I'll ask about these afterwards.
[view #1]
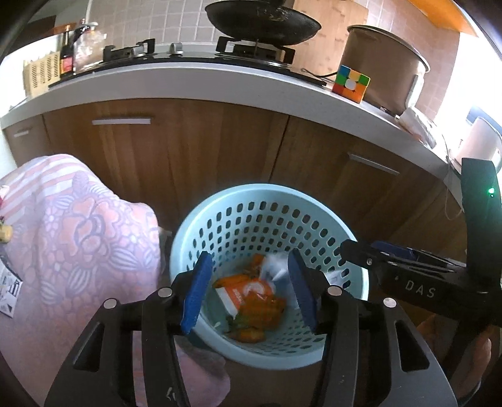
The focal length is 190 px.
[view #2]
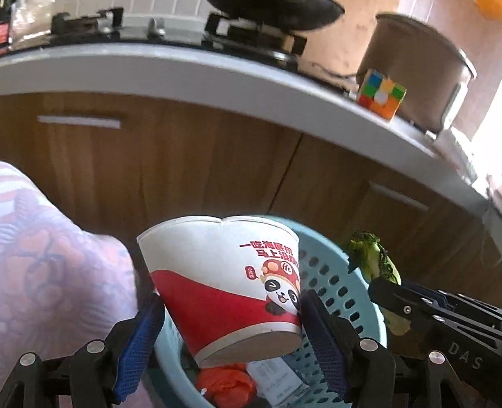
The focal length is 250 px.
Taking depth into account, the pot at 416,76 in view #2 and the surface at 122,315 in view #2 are 0.618m apart.
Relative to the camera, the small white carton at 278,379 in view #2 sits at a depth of 0.272m.
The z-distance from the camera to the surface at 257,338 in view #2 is 0.088m.
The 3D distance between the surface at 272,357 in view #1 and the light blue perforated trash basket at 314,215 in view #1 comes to 0.235m.
